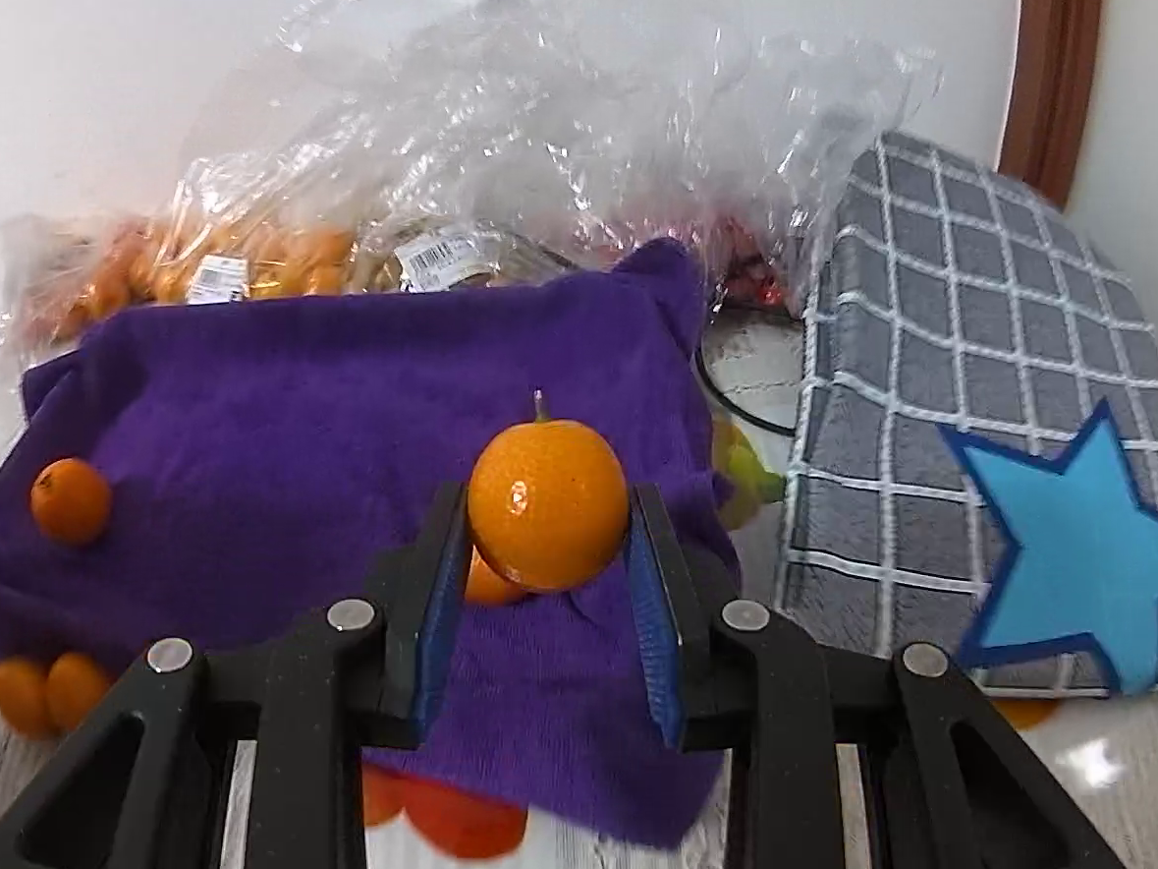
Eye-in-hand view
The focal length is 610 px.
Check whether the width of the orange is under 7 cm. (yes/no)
Yes.
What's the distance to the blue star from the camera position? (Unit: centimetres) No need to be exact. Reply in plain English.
About 20 cm.
